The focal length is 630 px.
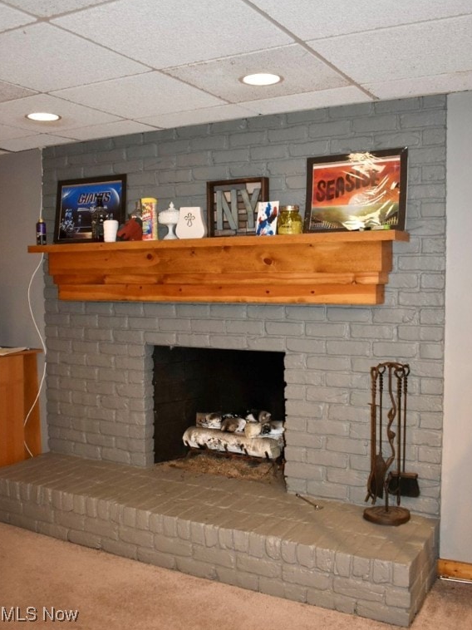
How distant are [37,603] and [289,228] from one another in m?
1.89

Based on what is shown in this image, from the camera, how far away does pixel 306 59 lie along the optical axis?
2.20 m

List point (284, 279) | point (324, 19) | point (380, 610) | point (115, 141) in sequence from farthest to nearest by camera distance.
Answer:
point (115, 141) > point (284, 279) > point (380, 610) > point (324, 19)

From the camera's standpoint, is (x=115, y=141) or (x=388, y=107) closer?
(x=388, y=107)

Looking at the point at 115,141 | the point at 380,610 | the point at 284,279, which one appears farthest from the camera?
the point at 115,141

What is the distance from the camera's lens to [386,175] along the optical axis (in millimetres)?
2757

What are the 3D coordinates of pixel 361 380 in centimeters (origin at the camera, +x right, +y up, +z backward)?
(57, -30, -288)

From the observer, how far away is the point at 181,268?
313 cm

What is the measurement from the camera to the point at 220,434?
3.57 m

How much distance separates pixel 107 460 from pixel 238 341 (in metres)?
1.14

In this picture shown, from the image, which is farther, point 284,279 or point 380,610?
point 284,279

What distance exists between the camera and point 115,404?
11.9 feet

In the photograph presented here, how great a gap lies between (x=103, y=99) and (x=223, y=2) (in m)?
1.11

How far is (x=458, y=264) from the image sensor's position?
8.75 ft

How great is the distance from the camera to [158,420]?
3.59 meters

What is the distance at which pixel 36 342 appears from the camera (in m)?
3.92

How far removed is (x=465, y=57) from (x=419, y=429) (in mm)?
1504

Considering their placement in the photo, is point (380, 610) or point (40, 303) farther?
point (40, 303)

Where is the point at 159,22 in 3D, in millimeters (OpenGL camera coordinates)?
(-226, 868, -1882)

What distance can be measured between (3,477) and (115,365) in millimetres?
847

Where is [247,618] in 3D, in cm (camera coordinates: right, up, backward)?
(4, -117, -244)

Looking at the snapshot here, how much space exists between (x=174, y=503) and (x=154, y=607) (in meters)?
0.54

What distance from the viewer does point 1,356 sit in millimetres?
3681
